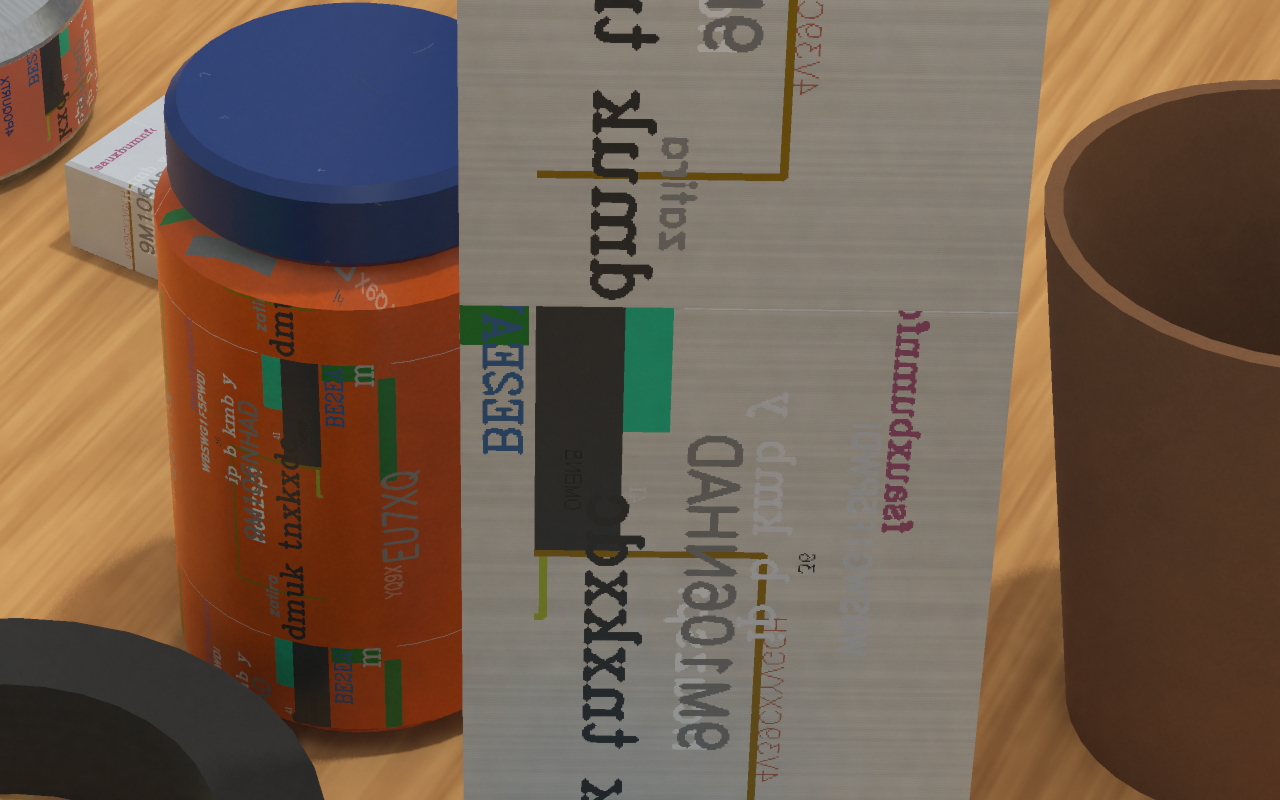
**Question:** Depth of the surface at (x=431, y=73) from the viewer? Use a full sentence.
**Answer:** The z-distance from the camera to the surface at (x=431, y=73) is 59 centimeters.

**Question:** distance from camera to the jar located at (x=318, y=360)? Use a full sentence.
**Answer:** Judging by eye, the jar located at (x=318, y=360) is 58 centimeters from the camera.

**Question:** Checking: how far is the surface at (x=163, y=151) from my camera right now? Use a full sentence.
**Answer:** Judging by eye, the surface at (x=163, y=151) is 74 centimeters from the camera.

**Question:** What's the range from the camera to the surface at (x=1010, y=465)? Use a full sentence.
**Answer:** Seen from the camera, the surface at (x=1010, y=465) lies at a depth of 70 centimeters.

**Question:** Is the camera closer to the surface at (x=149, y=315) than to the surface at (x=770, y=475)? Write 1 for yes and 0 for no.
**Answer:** 0

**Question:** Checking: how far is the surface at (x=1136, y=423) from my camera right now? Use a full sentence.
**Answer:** Seen from the camera, the surface at (x=1136, y=423) lies at a depth of 57 centimeters.

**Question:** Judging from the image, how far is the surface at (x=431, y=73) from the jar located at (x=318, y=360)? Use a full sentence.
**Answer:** distance from the surface at (x=431, y=73) to the jar located at (x=318, y=360) is roughly 5 centimeters

